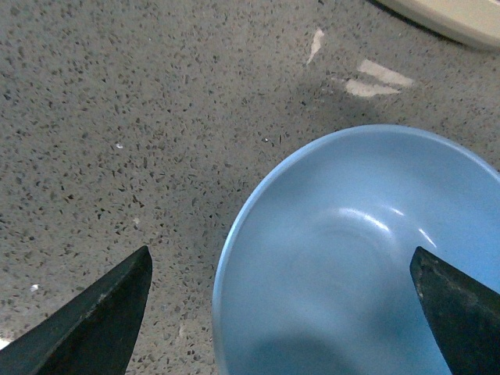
Prompt: How far off are the gripper fingertips from the blue bowl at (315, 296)? No need to be exact. Tell me briefly.
Response: approx 6 centimeters

